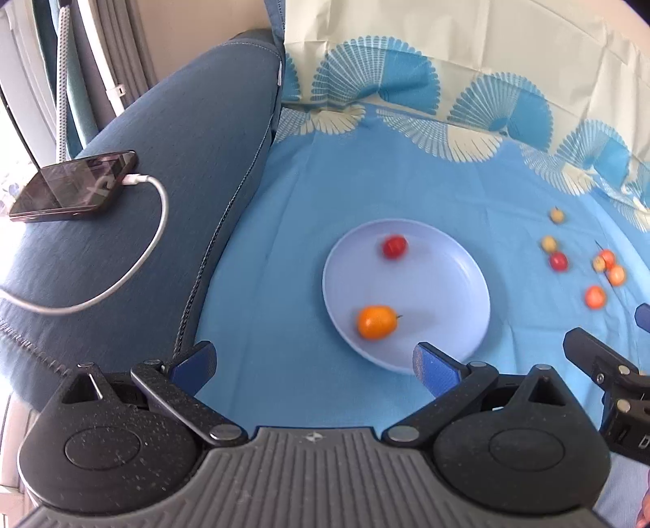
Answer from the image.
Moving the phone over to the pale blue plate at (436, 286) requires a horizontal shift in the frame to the right.
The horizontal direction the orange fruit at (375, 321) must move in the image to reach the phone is left.
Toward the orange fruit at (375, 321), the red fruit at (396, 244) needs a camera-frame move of 3.7cm to the left, 8.2cm down and 6.1cm back.
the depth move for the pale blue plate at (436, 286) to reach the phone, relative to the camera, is closer
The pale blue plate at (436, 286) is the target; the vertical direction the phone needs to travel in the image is down.
